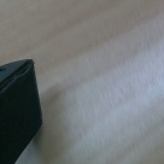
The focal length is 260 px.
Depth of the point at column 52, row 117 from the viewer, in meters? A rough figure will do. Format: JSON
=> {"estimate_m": 0.11}
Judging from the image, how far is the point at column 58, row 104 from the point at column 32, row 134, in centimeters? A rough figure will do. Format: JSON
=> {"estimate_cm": 2}
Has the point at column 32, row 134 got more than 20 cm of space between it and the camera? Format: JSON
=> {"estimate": false}
